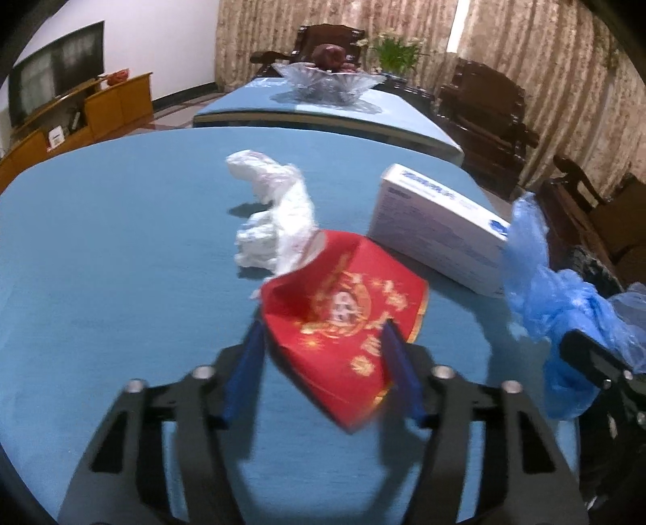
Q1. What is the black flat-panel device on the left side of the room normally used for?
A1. It is normally used for watching television programmes and videos.

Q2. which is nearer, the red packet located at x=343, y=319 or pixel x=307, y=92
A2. From the camera's viewpoint, the closer of the red packet located at x=343, y=319 and pixel x=307, y=92 is the red packet located at x=343, y=319.

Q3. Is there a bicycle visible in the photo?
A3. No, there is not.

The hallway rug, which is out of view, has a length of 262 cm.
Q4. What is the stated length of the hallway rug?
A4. 262 cm

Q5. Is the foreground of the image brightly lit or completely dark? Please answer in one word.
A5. Bright

